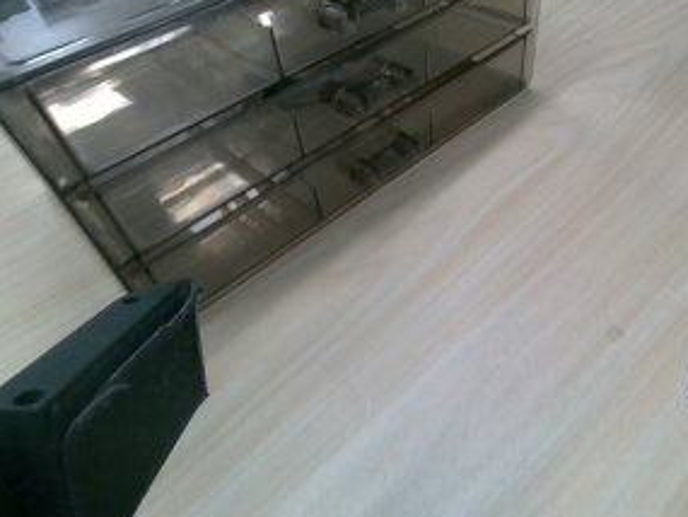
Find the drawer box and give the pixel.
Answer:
(245, 119)

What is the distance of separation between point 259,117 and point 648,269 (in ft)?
0.524

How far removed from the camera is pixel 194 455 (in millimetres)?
175

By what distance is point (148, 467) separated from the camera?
3.00 inches

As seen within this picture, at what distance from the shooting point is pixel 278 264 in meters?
0.225

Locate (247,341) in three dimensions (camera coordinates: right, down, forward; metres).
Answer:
(-0.036, 0.031, 0.201)

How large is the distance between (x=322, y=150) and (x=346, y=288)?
5.6 cm

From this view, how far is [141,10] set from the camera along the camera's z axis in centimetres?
15.4

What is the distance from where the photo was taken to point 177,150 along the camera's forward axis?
6.89 inches

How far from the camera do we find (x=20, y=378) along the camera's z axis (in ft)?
0.215

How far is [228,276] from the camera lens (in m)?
0.216

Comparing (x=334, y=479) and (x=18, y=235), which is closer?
(x=334, y=479)

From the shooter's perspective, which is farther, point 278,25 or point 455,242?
point 455,242

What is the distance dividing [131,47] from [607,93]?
0.242 meters

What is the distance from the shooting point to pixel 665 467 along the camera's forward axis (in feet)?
0.490

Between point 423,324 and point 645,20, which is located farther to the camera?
point 645,20

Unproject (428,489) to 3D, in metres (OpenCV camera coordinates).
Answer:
(0.026, 0.070, 0.157)

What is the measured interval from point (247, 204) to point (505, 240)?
10.6 cm
